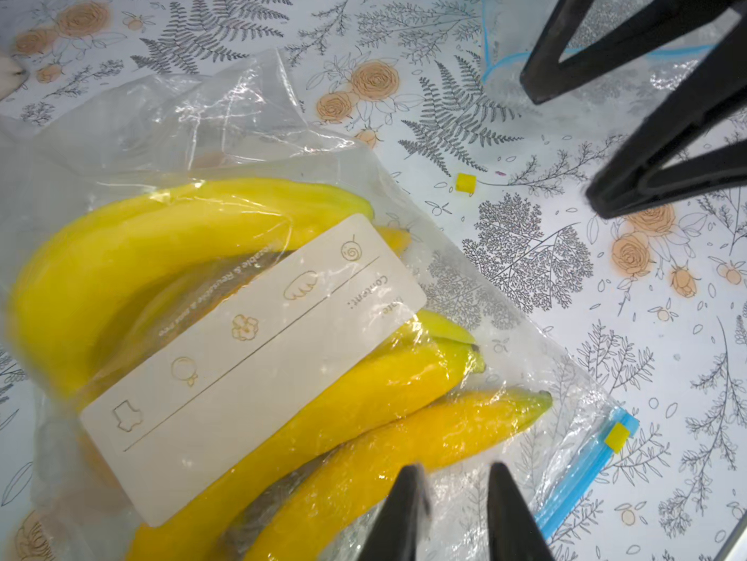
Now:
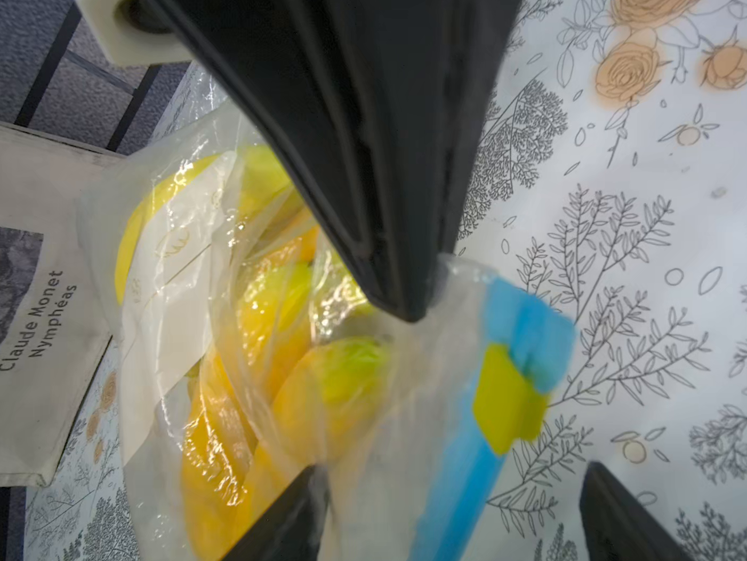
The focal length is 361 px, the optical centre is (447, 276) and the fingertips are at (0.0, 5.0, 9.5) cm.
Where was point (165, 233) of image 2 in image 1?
[295, 276]
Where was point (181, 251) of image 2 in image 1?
[306, 296]
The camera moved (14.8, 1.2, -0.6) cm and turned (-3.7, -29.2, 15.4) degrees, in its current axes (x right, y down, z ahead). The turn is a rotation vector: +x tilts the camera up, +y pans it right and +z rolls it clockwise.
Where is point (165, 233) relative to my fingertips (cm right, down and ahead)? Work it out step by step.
Same point in image 1: (295, 276)
Lens distortion: small
With the camera's turn undone = (295, 276) rotated by (3.7, 29.2, -15.4) degrees = (487, 267)
Disparity in x = 487 - 165 = 322 px
Pixels from centre = 487 - 447 = 40 px
Depth = (focal length × move right - pixels from centre × move ahead) / disparity = (361 × 14.8 - 40 × (-0.6)) / 322 = (5342.8 - (-24)) / 322 = 5366.8 / 322 = 16.7 cm
Right of the camera ≈ -13.2 cm
Down from the camera ≈ -1.9 cm
Offset = (right, down, depth) - fingertips = (-13.2, -1.9, 16.7) - (0.0, 5.0, 9.5) = (-13.2, -6.9, 7.2) cm
If I closed now, would that point be between the fingertips? no
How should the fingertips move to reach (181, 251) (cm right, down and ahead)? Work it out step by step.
Same point in image 1: (306, 296)
Lens distortion: small
With the camera's turn undone = (306, 296) rotated by (3.7, 29.2, -15.4) degrees = (502, 282)
Disparity in x = 502 - 181 = 321 px
Pixels from centre = 502 - 447 = 55 px
Depth = (focal length × move right - pixels from centre × move ahead) / disparity = (361 × 14.8 - 55 × (-0.6)) / 321 = (5342.8 - (-33)) / 321 = 5375.8 / 321 = 16.7 cm
Right of the camera = (x - centre x) × depth / focal length = (181 - 447) × 16.7 / 361 = -12.3 cm
Down from the camera = (y - centre y) × depth / focal length = (251 - 276) × 16.7 / 361 = -1.2 cm
Offset = (right, down, depth) - fingertips = (-12.3, -1.2, 16.7) - (0.0, 5.0, 9.5) = (-12.3, -6.2, 7.2) cm
If I closed now, would that point be between the fingertips? no
